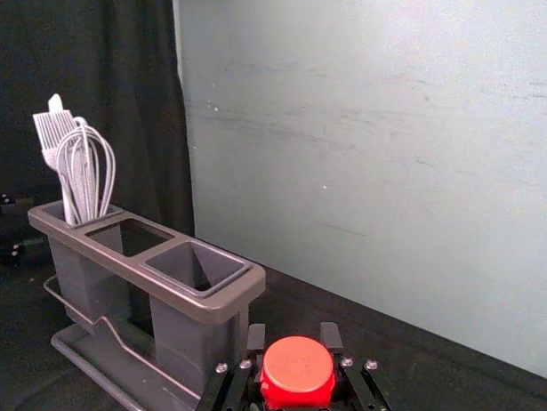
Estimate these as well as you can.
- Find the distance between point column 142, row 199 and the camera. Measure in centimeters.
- 100.7 centimeters
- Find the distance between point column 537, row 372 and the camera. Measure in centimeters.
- 65.9 centimeters
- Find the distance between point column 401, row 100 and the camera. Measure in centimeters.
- 65.1 centimeters
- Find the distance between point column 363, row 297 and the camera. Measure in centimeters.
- 82.5 centimeters
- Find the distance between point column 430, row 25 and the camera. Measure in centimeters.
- 58.9 centimeters
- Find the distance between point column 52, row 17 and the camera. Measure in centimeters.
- 72.6 centimeters
